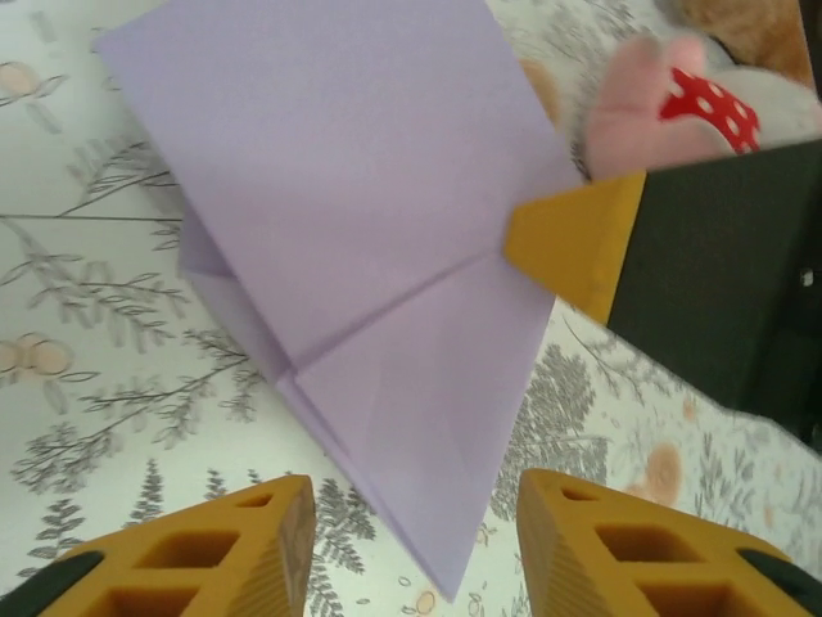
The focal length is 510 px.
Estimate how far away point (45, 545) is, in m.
0.131
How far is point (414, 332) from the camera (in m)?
0.145
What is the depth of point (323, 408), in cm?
14.2
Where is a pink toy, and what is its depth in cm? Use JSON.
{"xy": [658, 116], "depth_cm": 25.6}
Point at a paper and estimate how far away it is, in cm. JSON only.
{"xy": [355, 144], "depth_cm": 13.5}
